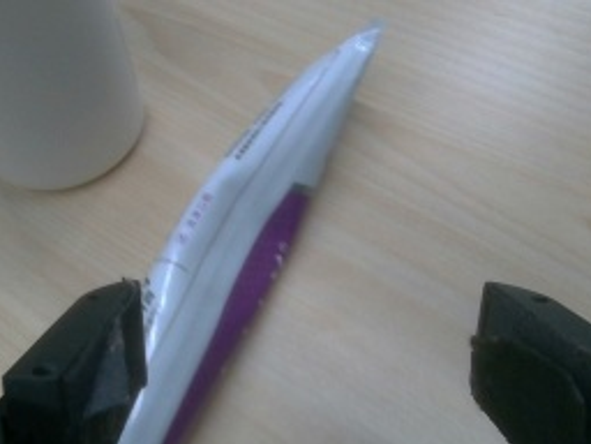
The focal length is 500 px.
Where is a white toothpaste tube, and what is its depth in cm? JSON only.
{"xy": [213, 271], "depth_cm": 15.3}
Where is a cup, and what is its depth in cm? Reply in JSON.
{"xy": [17, 63], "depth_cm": 14.9}
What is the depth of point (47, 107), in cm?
16.7
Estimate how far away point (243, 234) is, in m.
0.162
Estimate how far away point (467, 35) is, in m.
0.235
